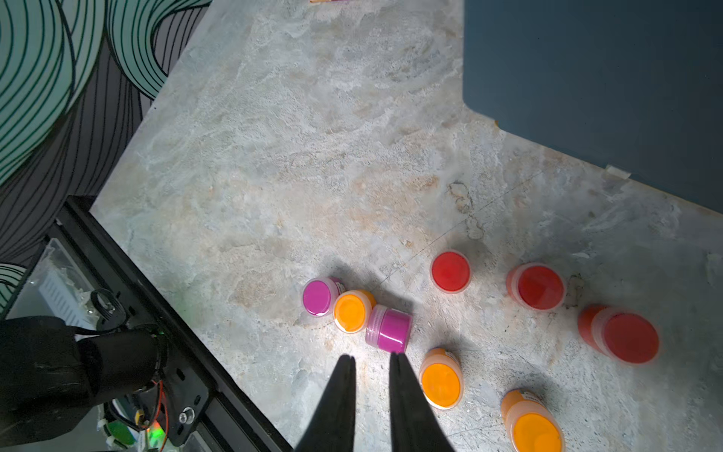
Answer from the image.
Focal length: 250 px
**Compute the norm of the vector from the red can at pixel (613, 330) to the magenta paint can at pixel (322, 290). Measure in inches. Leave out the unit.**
8.4

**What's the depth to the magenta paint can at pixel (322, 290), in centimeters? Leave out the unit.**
23.1

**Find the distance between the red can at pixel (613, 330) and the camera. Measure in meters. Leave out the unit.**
0.167

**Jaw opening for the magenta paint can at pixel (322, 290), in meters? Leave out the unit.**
0.031

